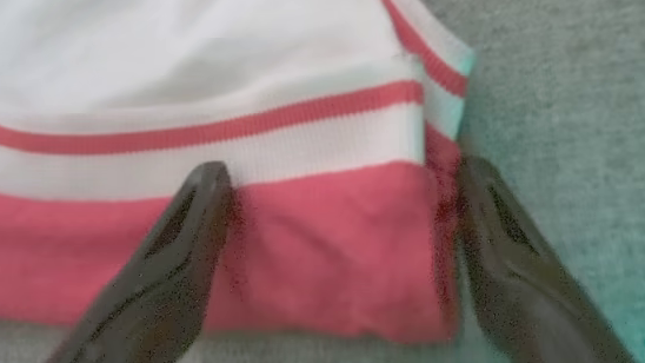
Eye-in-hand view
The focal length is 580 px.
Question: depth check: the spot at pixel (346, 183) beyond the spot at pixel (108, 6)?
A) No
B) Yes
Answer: A) No

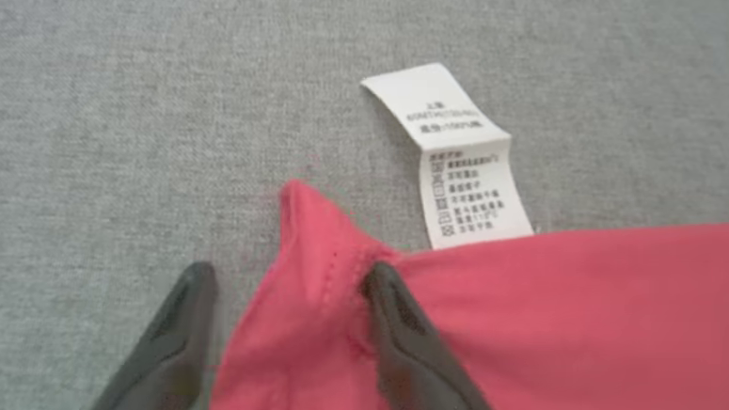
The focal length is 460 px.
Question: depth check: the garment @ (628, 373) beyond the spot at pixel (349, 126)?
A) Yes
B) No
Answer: B) No

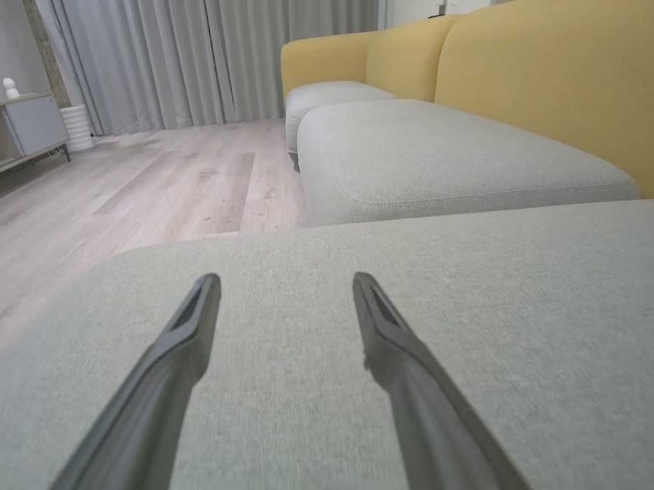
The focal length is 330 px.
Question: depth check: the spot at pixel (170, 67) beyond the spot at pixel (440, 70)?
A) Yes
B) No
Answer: A) Yes

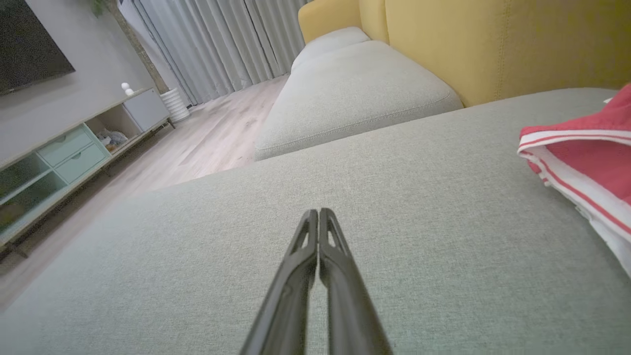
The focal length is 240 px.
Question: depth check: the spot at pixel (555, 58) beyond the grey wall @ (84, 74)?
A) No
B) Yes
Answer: A) No

